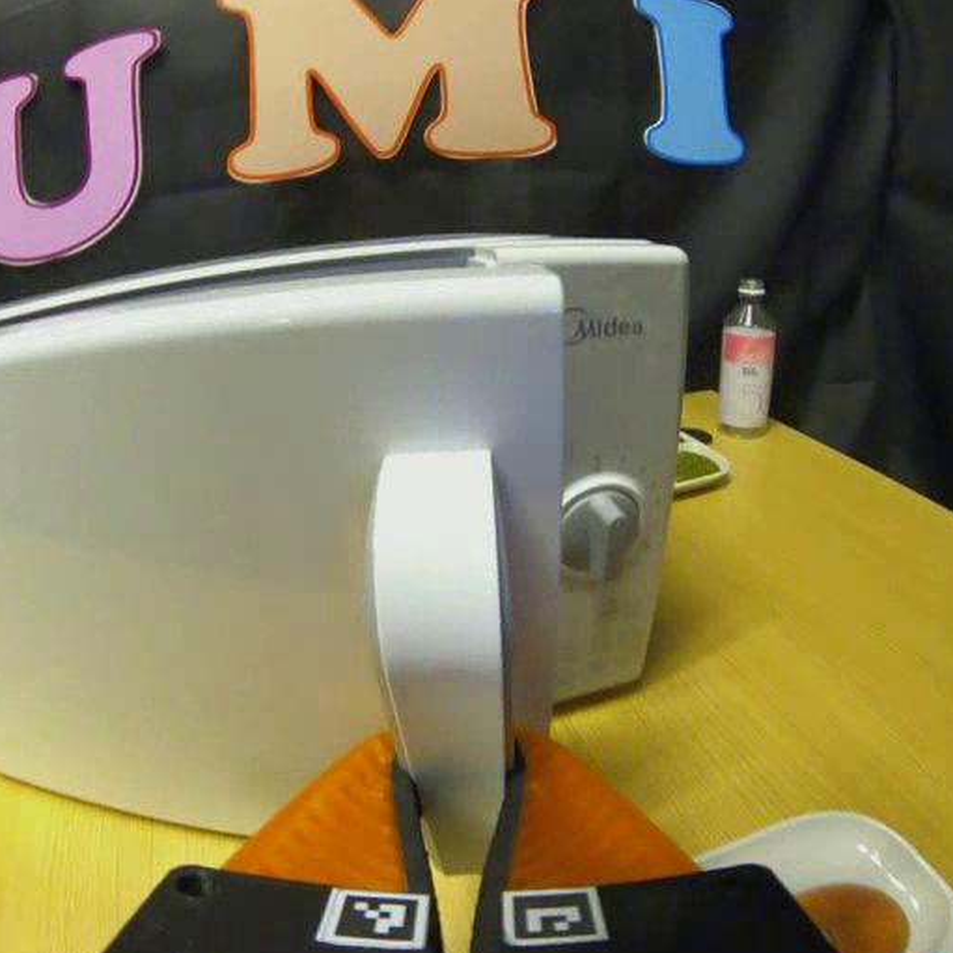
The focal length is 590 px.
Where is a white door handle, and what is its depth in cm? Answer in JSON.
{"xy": [435, 629], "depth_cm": 9.0}
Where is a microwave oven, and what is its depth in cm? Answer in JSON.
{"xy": [623, 480], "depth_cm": 21.1}
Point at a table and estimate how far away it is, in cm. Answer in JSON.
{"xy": [860, 629], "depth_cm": 30.5}
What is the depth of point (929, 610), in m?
0.305
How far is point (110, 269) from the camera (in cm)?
50.4
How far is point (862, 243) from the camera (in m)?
0.664
